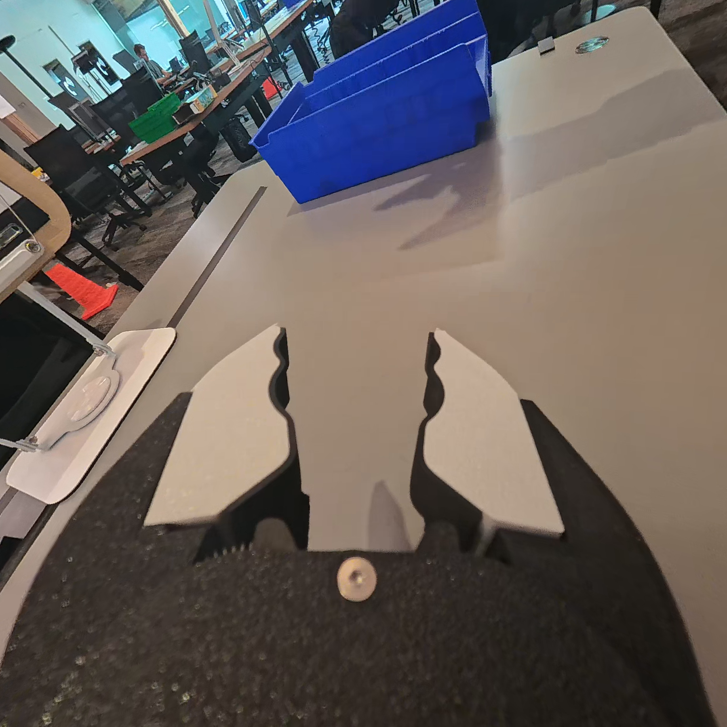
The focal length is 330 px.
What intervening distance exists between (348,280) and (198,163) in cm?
277.2

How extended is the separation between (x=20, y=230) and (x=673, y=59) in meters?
0.688

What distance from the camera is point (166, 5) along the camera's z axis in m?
4.666

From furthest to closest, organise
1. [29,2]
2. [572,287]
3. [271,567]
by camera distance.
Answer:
[29,2] > [572,287] > [271,567]

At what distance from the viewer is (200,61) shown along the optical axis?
12.895ft

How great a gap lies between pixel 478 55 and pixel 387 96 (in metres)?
0.196

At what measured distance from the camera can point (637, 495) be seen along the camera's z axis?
6.21 inches

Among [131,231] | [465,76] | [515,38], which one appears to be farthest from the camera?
[131,231]

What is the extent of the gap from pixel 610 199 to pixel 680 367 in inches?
6.32

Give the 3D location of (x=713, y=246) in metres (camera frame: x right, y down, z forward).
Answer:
(0.222, -0.075, 0.208)

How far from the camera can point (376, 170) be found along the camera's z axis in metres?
0.431

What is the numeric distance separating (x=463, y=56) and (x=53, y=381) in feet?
4.327

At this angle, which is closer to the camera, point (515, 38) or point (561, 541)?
point (561, 541)

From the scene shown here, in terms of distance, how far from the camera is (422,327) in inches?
10.51

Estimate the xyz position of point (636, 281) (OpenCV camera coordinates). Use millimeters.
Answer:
(180, -55, 216)

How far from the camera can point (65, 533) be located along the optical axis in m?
0.058

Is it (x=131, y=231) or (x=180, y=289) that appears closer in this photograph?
(x=180, y=289)

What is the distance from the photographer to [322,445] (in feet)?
0.798

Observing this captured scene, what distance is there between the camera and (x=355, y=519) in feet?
0.672

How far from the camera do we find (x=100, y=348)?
436mm

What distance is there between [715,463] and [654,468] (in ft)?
0.076

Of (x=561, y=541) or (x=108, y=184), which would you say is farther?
(x=108, y=184)

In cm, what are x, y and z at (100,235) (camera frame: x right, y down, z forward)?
(-354.4, -172.6, 429.8)
